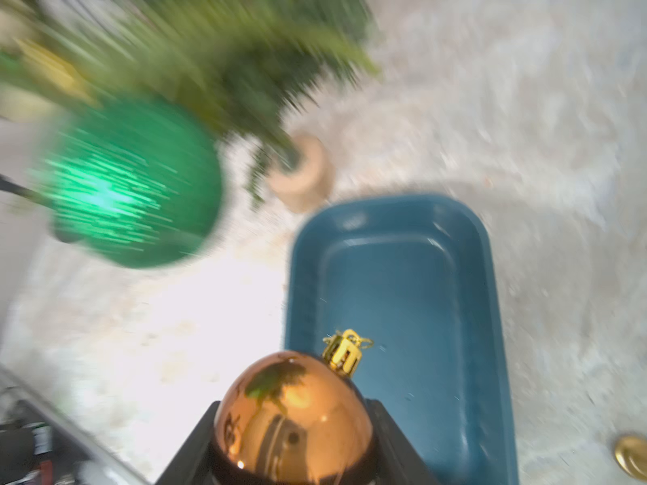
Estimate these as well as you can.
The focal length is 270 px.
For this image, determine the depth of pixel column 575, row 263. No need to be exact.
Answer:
27 centimetres.
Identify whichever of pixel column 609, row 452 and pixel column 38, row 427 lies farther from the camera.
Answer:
Pixel column 38, row 427.
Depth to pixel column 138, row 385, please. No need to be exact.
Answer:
35 centimetres.
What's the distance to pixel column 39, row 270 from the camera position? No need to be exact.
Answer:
49 centimetres.
